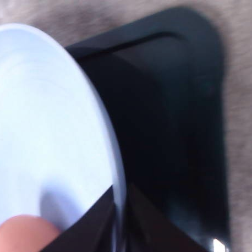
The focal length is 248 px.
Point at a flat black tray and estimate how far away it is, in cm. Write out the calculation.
Position in the image: (178, 110)
Endpoints: (133, 22), (230, 230)
Size in the image = √((230 − 133)² + (230 − 22)²) = 230 px
Actual size ≈ 11.0 cm
Depth = focal length × actual size / size in the image = 248 × 11.0 / 230 = 11.9 cm
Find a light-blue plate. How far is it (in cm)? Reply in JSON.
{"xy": [24, 121], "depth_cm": 18.0}
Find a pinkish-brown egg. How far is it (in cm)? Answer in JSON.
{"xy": [19, 237], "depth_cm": 14.9}
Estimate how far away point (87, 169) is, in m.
0.141
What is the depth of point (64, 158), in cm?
15.5
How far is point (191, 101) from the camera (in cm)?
11.7
